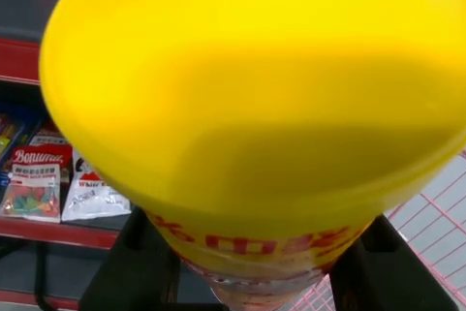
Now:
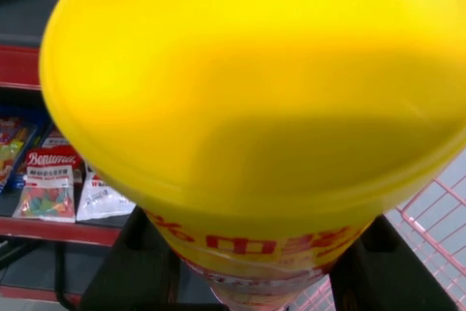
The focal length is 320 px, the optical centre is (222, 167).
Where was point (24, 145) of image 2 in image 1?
[11, 142]
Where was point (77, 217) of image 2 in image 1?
[62, 217]
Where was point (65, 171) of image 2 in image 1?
[52, 169]
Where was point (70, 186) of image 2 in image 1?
[56, 185]
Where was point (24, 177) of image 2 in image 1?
[9, 175]
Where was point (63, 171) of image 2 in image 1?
[50, 169]
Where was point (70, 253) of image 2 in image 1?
[52, 254]
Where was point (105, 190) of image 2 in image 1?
[92, 190]
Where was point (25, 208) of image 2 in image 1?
[9, 207]
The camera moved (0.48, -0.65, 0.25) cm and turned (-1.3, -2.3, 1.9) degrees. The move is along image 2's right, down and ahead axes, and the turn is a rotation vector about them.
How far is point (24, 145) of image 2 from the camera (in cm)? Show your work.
In image 1: (11, 142)
Lens distortion: small
Corrected for the turn = (11, 142) rotated by (1.3, 2.3, -1.9) degrees = (28, 142)
Shift in x = 28 − 24 = 4 px, too small to triangulate
Depth ≈ 72.3 cm
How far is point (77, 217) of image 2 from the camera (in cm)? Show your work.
In image 1: (62, 217)
Lens distortion: small
Corrected for the turn = (62, 217) rotated by (1.3, 2.3, -1.9) degrees = (80, 214)
Shift in x = 80 − 77 = 3 px, too small to triangulate
Depth ≈ 65.6 cm
